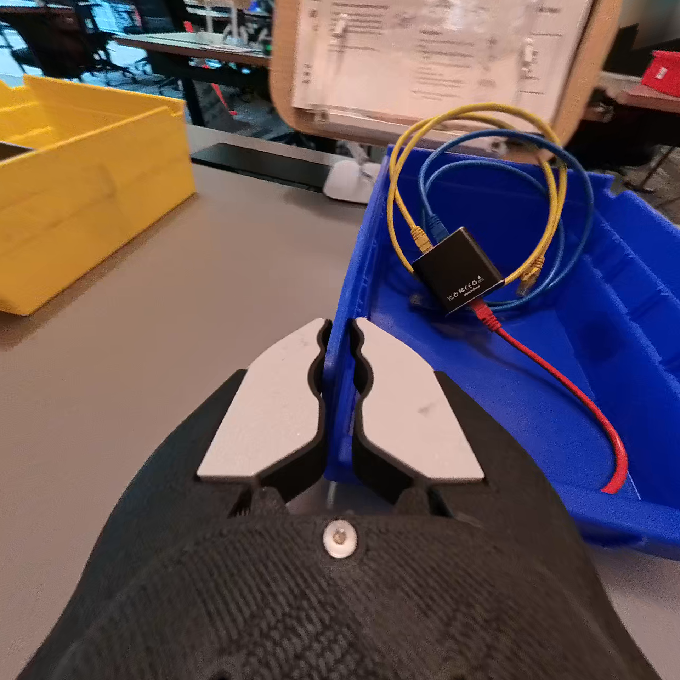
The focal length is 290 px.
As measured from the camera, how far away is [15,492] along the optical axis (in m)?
0.156

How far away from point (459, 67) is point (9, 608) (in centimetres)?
51.6

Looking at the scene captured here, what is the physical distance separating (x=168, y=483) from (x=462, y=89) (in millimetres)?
415

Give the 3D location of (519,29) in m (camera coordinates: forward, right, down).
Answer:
(0.281, 0.177, -0.306)

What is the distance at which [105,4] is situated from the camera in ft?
12.085

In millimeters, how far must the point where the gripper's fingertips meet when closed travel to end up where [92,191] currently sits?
281

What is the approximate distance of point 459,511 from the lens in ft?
0.189

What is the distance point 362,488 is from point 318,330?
0.110 metres

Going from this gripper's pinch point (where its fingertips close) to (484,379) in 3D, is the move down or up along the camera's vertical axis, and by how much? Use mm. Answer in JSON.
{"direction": "down", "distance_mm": 40}

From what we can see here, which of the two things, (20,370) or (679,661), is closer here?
(679,661)

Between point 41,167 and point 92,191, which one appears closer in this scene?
point 41,167

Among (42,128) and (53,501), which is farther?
(42,128)

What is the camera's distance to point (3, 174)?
19.4cm

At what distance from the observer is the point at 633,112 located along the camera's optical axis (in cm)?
116.0

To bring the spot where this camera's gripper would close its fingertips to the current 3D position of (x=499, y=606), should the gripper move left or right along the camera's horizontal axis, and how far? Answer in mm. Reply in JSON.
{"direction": "right", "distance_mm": 24}

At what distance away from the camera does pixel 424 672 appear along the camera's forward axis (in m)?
0.037

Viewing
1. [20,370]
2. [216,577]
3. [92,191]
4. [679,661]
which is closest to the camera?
[216,577]

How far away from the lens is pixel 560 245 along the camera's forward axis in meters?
0.255

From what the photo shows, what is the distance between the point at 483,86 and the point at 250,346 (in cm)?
35.6

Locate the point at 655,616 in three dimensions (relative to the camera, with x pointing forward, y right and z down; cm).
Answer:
(14.2, 15.7, 13.8)

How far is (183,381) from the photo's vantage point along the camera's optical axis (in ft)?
0.688

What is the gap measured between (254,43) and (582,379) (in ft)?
7.545

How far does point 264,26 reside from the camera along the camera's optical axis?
159.0 cm

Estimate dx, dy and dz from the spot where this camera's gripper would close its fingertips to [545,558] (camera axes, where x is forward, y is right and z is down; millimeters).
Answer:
(-94, 37, 47)

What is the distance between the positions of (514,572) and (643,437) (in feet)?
0.709

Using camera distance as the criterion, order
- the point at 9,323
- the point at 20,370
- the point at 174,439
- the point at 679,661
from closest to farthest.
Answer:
the point at 174,439 < the point at 679,661 < the point at 20,370 < the point at 9,323

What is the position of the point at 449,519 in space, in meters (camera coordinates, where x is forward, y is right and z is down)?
(0.053, 0.020, 0.033)
